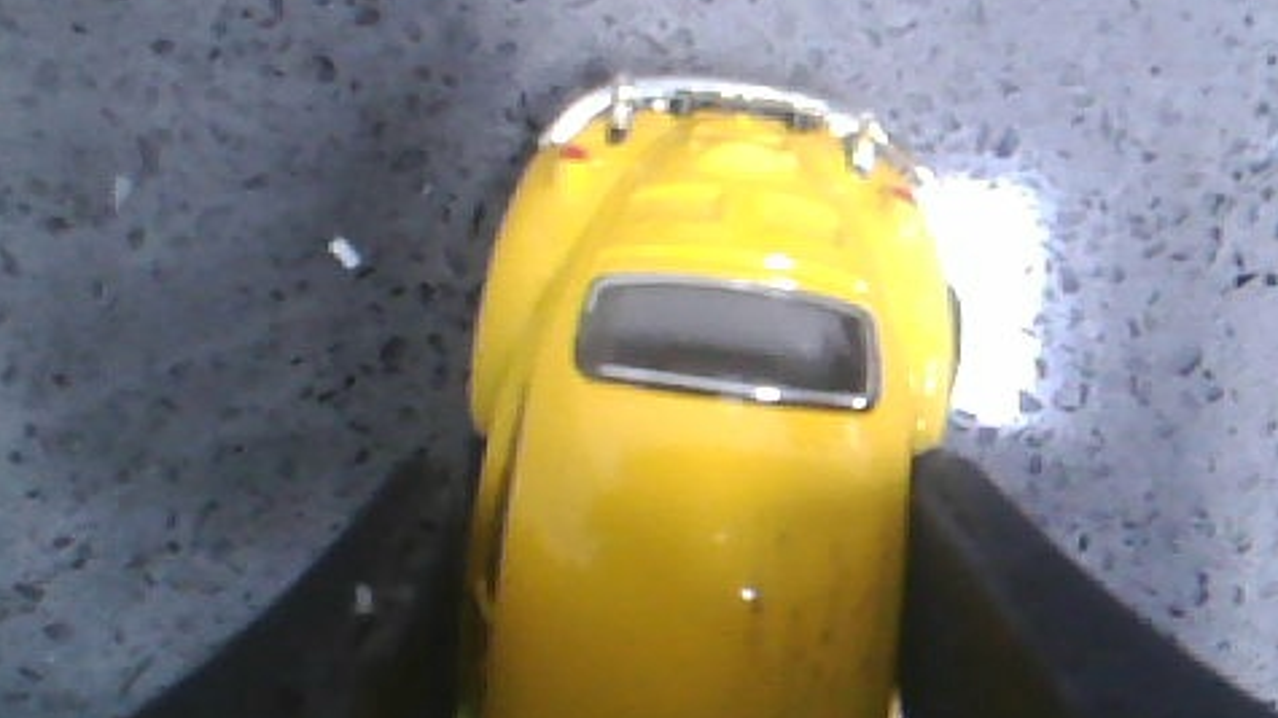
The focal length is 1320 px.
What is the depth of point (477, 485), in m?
0.107
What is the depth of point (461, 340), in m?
0.137
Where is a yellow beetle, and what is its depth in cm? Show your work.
Pixel: (711, 380)
Edge pixels: (476, 503), (902, 548)
Apparent span = √((902 − 476)² + (548 − 503)²) = 428 px
Real span ≈ 3.3 cm
Distance = focal length × real span ÷ apparent span = 1320 × 3.3 ÷ 428 = 10.2 cm
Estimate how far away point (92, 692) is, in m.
0.138
